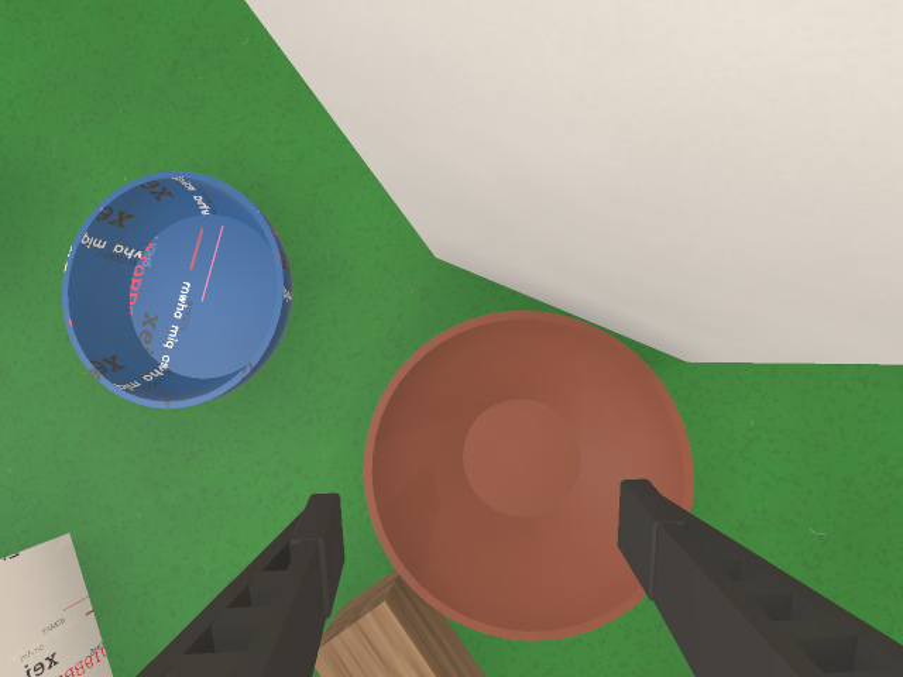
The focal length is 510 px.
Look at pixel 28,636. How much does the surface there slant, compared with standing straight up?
0 deg

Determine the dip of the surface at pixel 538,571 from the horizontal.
41 deg

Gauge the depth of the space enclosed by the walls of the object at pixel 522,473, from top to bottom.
30 mm

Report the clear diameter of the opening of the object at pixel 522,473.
113 mm

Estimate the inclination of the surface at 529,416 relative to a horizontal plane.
0 deg

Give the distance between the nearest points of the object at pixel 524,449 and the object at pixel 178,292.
51 mm

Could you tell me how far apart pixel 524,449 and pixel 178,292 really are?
173 mm

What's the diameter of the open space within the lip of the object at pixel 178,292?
93 mm

